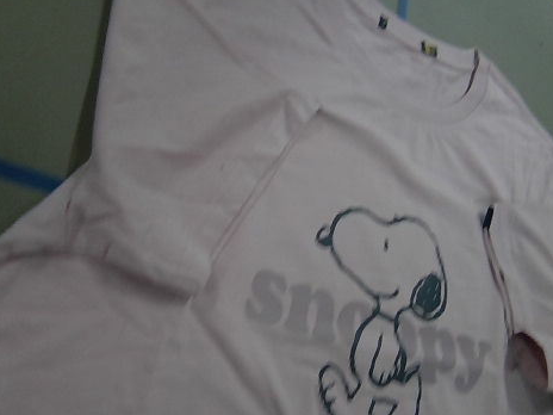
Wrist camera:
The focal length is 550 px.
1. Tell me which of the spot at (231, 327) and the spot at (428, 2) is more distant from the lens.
spot at (428, 2)
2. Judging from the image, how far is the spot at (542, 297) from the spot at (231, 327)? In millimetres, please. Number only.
298
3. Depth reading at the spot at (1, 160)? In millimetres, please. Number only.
293
